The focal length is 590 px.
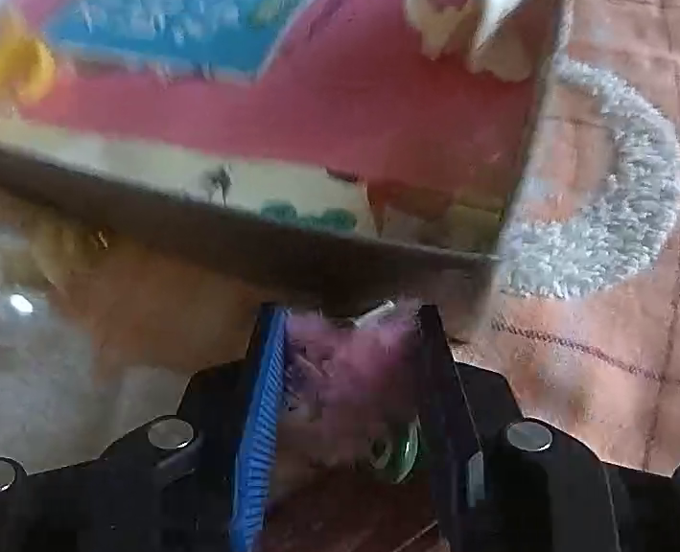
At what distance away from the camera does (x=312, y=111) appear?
19.0 cm

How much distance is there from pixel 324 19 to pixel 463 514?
0.193 meters

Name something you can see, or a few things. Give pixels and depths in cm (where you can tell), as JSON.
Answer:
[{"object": "green bead", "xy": [392, 450], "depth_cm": 12.4}, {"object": "fluffy pink pom-pom hair tie", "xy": [344, 374]}]

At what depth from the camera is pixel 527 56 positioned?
0.584 feet

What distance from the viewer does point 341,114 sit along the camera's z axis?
7.37 inches

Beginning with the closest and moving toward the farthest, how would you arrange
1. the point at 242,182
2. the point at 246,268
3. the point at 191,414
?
1. the point at 191,414
2. the point at 246,268
3. the point at 242,182

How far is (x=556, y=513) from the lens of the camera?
0.067 metres

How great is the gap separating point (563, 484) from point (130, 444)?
0.197 ft

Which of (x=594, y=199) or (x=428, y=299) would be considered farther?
(x=594, y=199)

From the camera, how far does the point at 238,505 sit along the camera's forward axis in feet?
0.249

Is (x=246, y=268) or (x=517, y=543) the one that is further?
(x=246, y=268)

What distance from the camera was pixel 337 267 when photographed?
13.5 centimetres

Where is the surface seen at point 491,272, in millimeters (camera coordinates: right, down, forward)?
(31, 0, 118)

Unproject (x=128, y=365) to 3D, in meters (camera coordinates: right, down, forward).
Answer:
(-0.060, 0.027, 0.160)

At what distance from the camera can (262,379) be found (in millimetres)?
101

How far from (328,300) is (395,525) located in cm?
6.1

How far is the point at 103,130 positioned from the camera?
19.6 cm

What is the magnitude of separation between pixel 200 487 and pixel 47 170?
10.8cm
